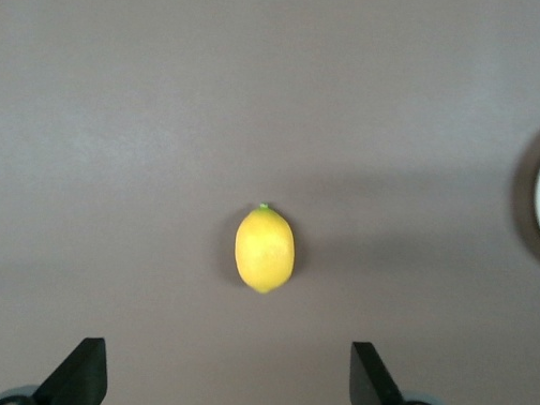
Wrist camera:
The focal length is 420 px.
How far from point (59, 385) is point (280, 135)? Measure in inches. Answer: 15 in.
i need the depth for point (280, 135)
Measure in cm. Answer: 47 cm.
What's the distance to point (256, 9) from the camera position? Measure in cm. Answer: 45 cm.
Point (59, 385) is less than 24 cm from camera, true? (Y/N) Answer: Y.
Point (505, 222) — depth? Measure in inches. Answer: 19 in.
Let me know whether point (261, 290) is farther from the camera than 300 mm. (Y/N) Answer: Y.
